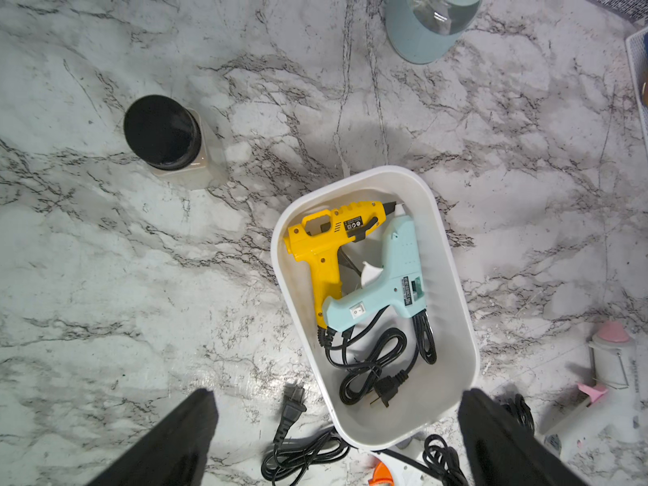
State the lateral offset of the yellow glue gun seen at (355, 220) with respect to the gripper tips. I need it in centimeters. A rough figure will do. Don't use digits.
Right: two centimetres.
What's the remaining forward stroke to the teal glue gun seen at (393, 287)? I need it in centimeters. A rough figure will do. Don't use digits.
Sixteen centimetres.
What's the approach distance from the fingertips to the white storage box seen at (374, 427)? I need it in centimeters. A rough figure will do. Don't use digits.
Eleven centimetres.
Give me the in-plane correction for aiming the gripper at the white storage box seen at (374, 427). I need it in centimeters. A rough figure will do. Don't use digits.
Right: four centimetres; down: nineteen centimetres.
What's the along-axis gap between the gripper tips and the yellow glue gun seen at (355, 220)? I need it in centimeters. A rough figure will do. Don't use digits.
Eighteen centimetres.
distance left right from fingers to the plug seen at (385, 387)? I need it in centimeters. A rough figure will do. Don't use digits.
Right: six centimetres.
The gripper needs to line up with the teal glue gun seen at (393, 287); what side-to-side move does that take? I need it in centimeters. A rough figure will do. Don't use digits.
Right: six centimetres.
What distance along the pointing axis separates the jaws from the plug seen at (385, 387)? I need it in centimeters. A rough figure will do. Don't use digits.
Fourteen centimetres.
